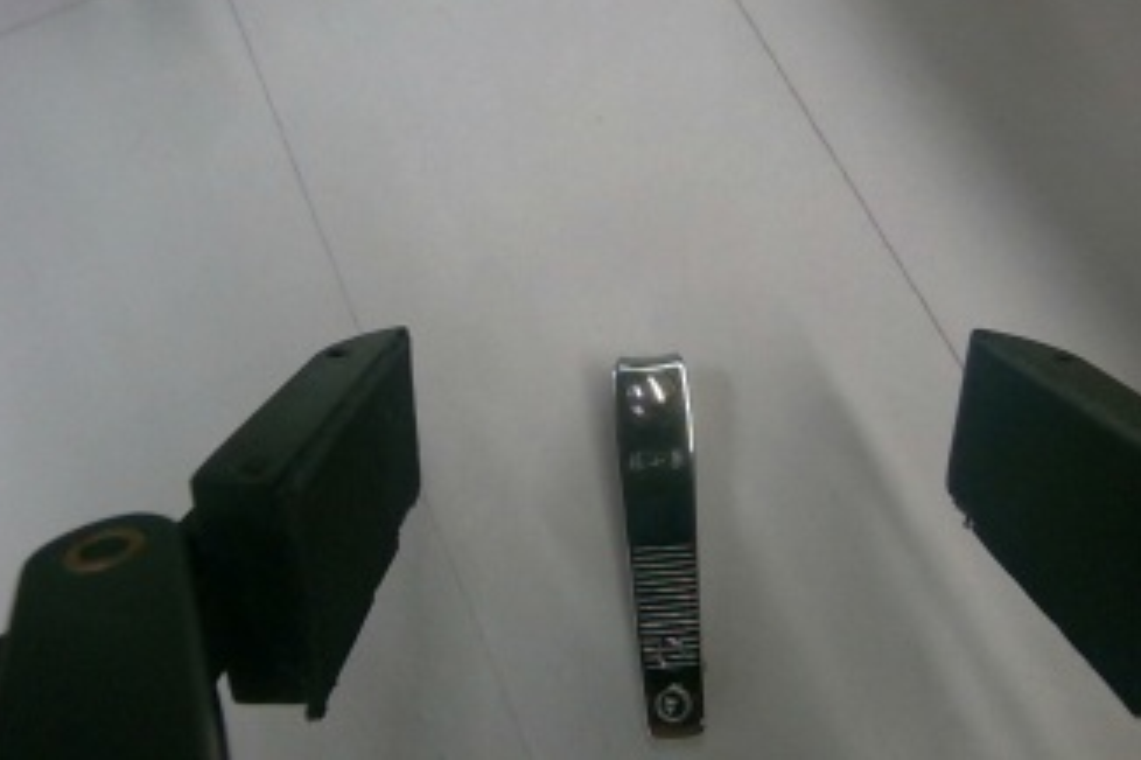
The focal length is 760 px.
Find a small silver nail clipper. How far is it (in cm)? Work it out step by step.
Pixel: (656, 551)
Endpoints: (628, 549), (695, 546)
Size in pixels = √((695 − 628)² + (549 − 546)²) = 67 px
True size ≈ 1.0 cm
Distance from the camera = focal length × true size ÷ size in pixels = 760 × 1.0 ÷ 67 = 11.3 cm
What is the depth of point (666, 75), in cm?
14.7
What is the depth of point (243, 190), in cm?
14.4
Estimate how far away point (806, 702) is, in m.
0.12
